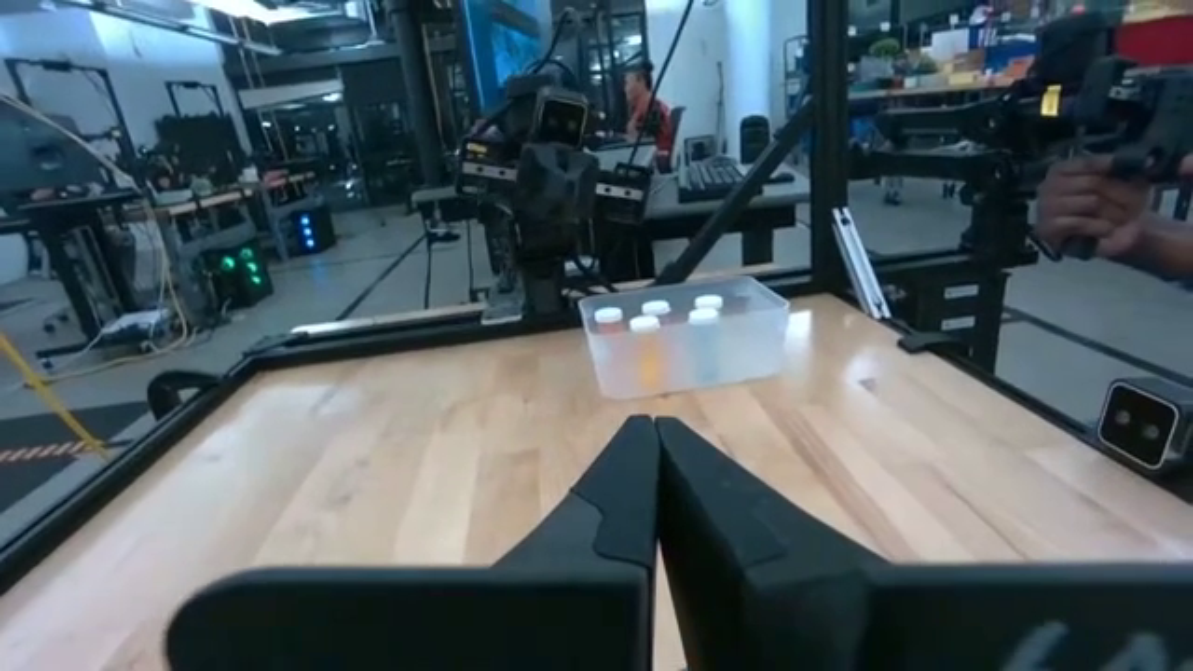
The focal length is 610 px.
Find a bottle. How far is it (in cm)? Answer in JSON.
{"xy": [701, 317], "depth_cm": 53.1}
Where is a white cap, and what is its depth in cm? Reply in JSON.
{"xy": [644, 325], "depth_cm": 54.4}
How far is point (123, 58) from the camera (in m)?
3.96
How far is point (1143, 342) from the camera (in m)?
2.38
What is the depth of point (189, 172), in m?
4.05
